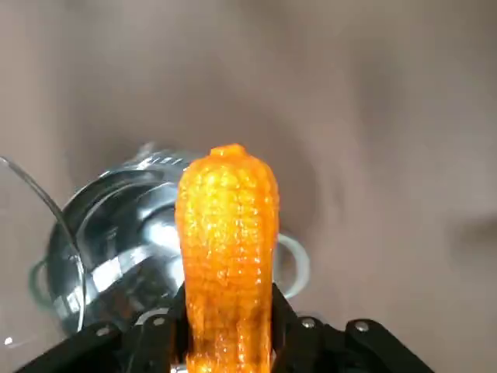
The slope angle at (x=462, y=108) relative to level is 0°.
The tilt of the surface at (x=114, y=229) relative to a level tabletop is 12°.
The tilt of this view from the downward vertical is 8°.
